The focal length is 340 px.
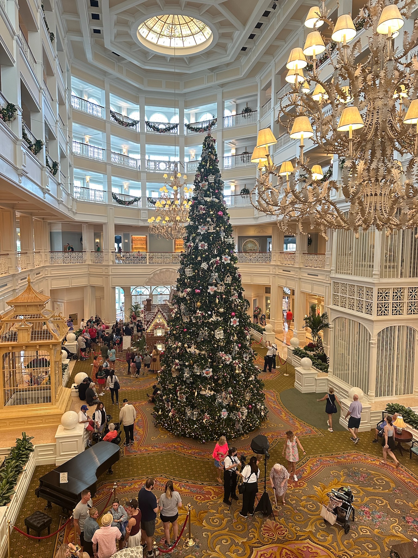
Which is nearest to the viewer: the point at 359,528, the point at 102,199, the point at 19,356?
the point at 359,528

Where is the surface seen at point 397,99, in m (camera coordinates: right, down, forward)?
(2.51, -2.39, 4.54)

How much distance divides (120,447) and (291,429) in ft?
14.6

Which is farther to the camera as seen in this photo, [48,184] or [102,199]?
[102,199]

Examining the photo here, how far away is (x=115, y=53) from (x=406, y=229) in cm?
1901

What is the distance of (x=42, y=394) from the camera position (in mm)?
8680

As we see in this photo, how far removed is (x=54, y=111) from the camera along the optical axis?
45.1ft

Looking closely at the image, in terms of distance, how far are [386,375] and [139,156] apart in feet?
78.2

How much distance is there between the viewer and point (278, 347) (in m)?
17.8

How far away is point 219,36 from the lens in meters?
17.6

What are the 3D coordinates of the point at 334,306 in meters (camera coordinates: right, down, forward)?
(4.17, 0.92, 11.29)

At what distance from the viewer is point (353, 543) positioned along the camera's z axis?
5.42 metres

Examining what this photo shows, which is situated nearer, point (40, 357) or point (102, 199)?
point (40, 357)

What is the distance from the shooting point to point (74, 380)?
1238 cm

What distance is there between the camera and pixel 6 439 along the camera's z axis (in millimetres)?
7750

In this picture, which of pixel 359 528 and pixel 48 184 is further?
pixel 48 184

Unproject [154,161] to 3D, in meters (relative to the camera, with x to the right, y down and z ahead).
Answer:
(-3.80, -8.26, 23.94)

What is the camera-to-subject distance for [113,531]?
4480 mm

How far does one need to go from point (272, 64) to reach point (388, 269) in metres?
14.3

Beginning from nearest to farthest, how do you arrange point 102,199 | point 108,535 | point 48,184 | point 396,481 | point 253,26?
point 108,535, point 396,481, point 48,184, point 253,26, point 102,199

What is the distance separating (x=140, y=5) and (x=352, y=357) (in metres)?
16.9

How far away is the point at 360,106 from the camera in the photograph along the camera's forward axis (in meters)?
4.30

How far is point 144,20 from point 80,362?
1570 centimetres
